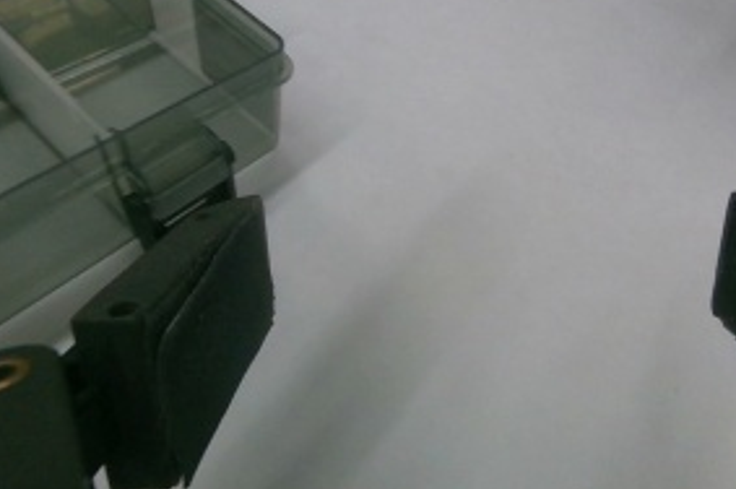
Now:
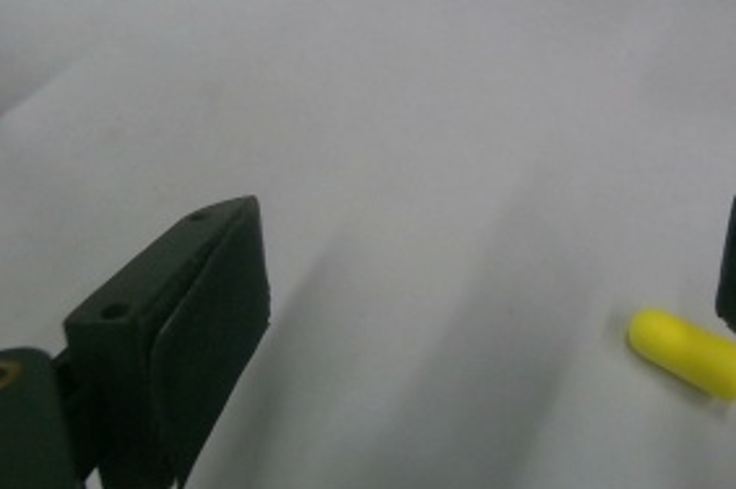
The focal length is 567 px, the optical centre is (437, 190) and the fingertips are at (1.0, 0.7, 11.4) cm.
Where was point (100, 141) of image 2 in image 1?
[368, 204]
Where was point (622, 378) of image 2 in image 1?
out of view
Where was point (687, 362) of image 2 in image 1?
out of view
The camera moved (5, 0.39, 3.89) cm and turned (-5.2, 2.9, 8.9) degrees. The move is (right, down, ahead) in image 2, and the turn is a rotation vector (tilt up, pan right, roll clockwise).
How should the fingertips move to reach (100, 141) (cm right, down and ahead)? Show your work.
In image 1: (368, 204)
Lens distortion: small
With the camera's turn undone = (368, 204) rotated by (5.2, -2.9, -8.9) degrees = (338, 165)
Shift in x = 338 - 100 = 238 px
Pixels from centre = 338 - 437 = -99 px
Depth = (focal length * move right - pixels from centre * move ahead) / shift = (567 * 5 - (-99) * 3.89) / 238 = (2835 - (-385.11)) / 238 = 3220.11 / 238 = 13.5 cm
Right of the camera = (x - centre x) * depth / focal length = (100 - 437) * 13.5 / 567 = -8.0 cm
Down from the camera = (y - centre y) * depth / focal length = (141 - 190) * 13.5 / 567 = -1.2 cm
Offset = (right, down, depth) - fingertips = (-8.0, -1.2, 13.5) - (1.0, 0.7, 11.4) = (-9.0, -1.9, 2.1) cm
Between the fingers? no
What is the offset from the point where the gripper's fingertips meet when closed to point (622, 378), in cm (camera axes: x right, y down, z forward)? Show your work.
In image 1: out of view, so can't triangulate
Depth by eye ≈ 12.6 cm
Right of the camera = (x - centre x) * depth / focal length = (622 - 437) * 12.6 / 567 = 4.1 cm
Down from the camera = (y - centre y) * depth / focal length = (378 - 190) * 12.6 / 567 = 4.2 cm
Offset = (right, down, depth) - fingertips = (4.1, 4.2, 12.6) - (1.0, 0.7, 11.4) = (3.1, 3.5, 1.2) cm
Between the fingers? no
